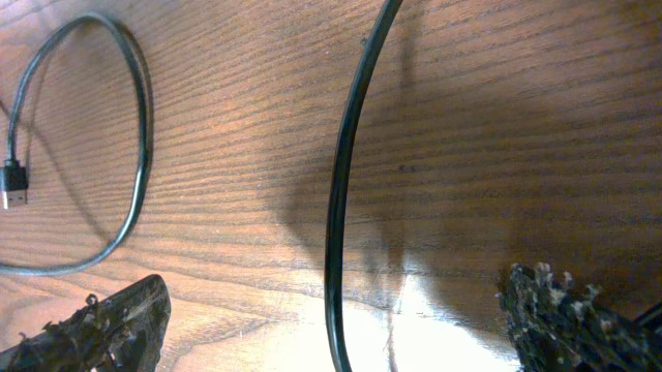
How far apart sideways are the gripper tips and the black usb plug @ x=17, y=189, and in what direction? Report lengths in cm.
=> 23.3cm left, approximately.
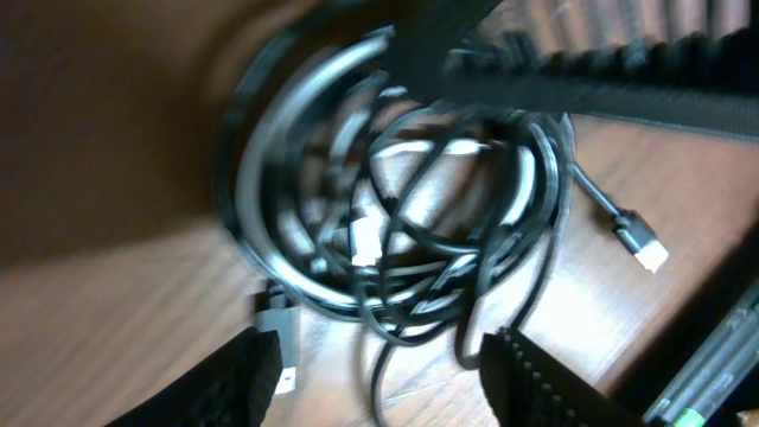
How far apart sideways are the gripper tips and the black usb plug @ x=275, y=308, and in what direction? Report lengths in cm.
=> 3.8cm left, approximately.
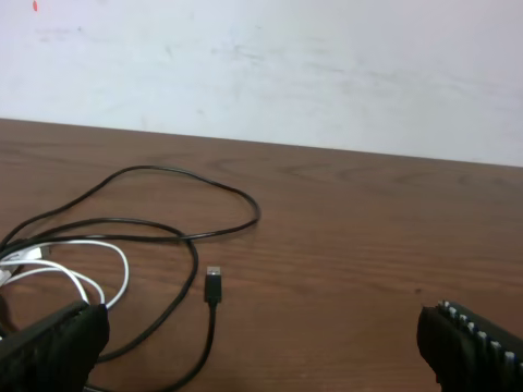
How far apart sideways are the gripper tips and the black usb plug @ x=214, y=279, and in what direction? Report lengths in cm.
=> 4.8cm left, approximately.
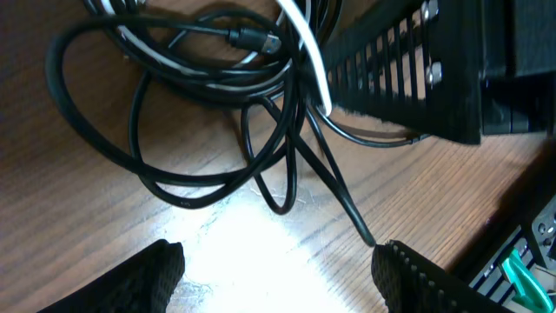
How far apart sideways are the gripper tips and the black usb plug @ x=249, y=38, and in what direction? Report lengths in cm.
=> 1.7cm left, approximately.
